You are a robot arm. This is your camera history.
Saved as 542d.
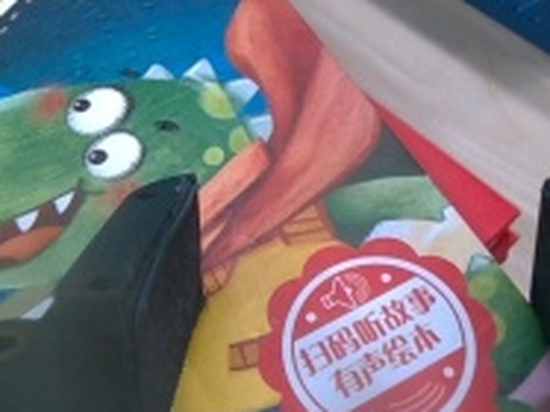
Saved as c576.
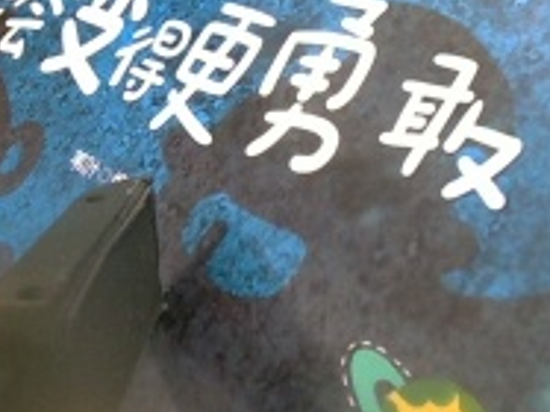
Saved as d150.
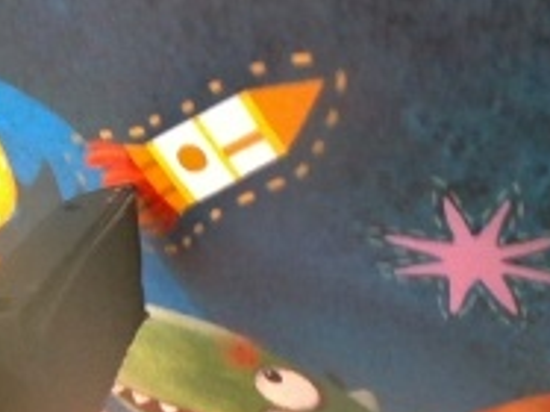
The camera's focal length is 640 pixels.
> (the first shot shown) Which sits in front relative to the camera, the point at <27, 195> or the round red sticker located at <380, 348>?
The round red sticker located at <380, 348>
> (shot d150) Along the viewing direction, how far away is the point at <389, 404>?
12.0 cm
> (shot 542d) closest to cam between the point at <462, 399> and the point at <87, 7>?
The point at <462, 399>
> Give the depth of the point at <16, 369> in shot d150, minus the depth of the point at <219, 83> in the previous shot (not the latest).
-4.1 cm
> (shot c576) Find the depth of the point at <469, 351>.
7.2 cm
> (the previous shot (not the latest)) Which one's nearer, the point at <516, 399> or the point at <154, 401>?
The point at <516, 399>
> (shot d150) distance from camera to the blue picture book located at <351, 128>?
8.9 cm
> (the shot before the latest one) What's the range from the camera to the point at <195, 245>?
9.6 cm
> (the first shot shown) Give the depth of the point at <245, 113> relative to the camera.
13.0 cm
